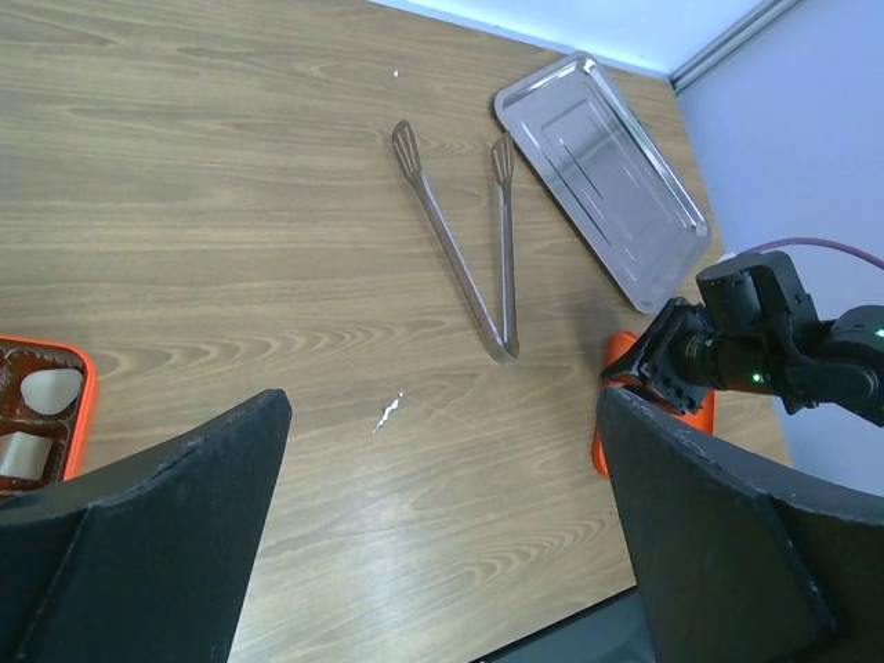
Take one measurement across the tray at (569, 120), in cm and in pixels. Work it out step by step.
True size: about 34.9 cm
Edge pixels: (535, 73), (683, 279)
Size in pixels = sqrt((683 - 535)^2 + (279 - 73)^2) = 254 px
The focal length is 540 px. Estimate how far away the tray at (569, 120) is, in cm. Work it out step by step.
Depth = focal length * true size / size in pixels = 540 * 34.9 / 254 = 74.2 cm
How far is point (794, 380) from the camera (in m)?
0.422
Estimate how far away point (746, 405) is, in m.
0.767
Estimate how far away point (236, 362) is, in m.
0.439
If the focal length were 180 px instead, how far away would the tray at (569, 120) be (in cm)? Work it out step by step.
Depth = focal length * true size / size in pixels = 180 * 34.9 / 254 = 24.7 cm
